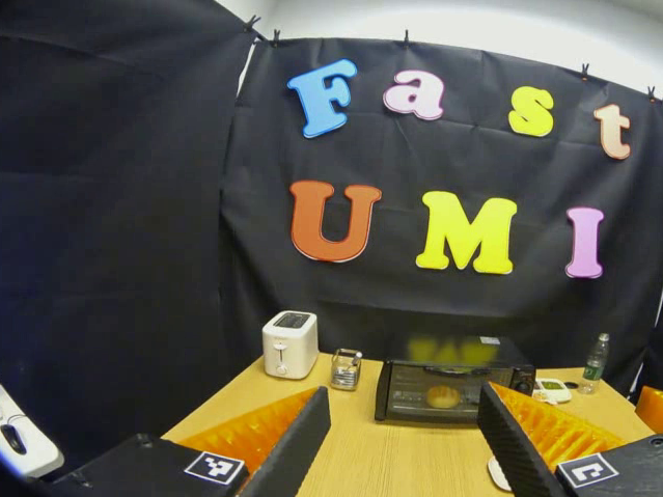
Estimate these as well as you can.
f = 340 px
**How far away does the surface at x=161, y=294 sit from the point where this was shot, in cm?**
Roughly 92.5 cm

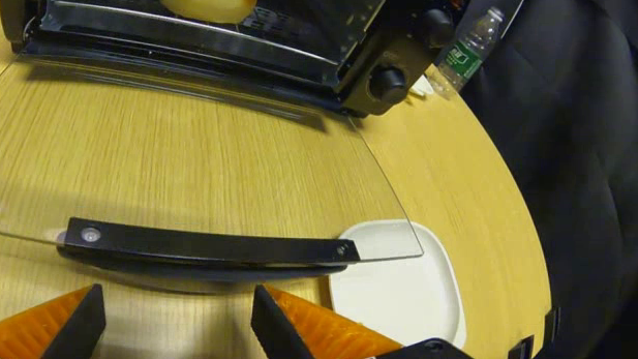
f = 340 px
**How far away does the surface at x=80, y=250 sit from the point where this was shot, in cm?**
Roughly 10.3 cm

